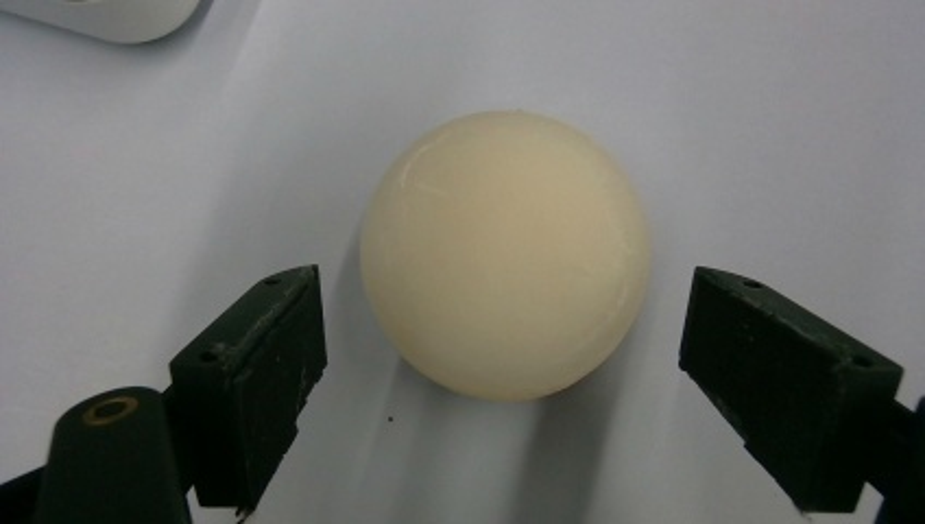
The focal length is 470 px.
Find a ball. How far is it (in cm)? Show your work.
Location: (505, 254)
Opposite edges: (403, 358), (607, 154)
Size in pixels = √((607 - 403)² + (358 - 154)²) = 288 px
Real size ≈ 6.4 cm
Distance = focal length · real size / size in pixels = 470 · 6.4 / 288 = 10.4 cm
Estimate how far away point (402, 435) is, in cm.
12.8
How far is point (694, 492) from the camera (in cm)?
12.2
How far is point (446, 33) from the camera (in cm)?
14.8
